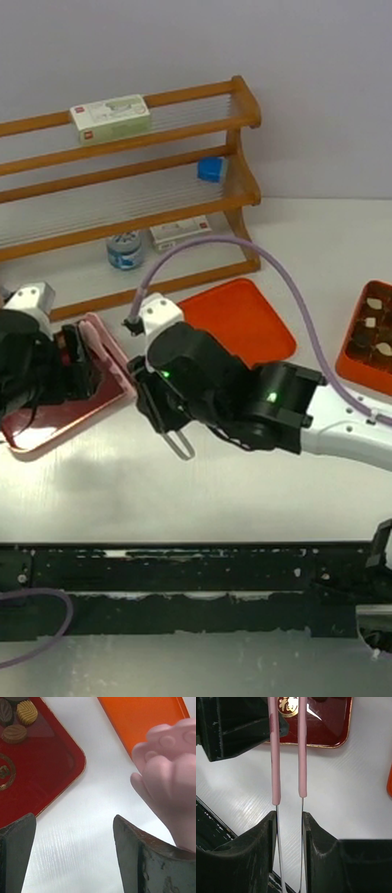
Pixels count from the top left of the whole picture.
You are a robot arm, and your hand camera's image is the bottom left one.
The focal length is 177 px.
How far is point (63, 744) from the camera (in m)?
0.287
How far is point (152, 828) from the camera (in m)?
0.365
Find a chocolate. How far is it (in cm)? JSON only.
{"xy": [14, 733], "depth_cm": 24.9}
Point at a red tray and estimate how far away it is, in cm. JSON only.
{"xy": [42, 778], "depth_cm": 27.7}
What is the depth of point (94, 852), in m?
0.316
